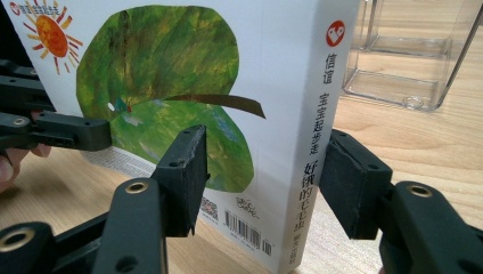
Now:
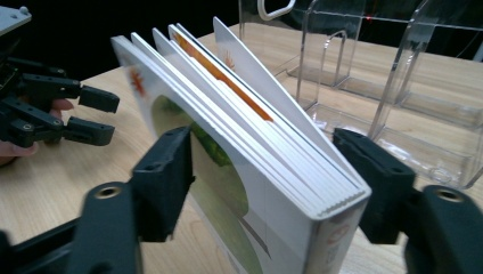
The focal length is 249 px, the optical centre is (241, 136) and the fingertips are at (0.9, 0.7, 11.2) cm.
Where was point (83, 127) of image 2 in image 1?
[60, 125]
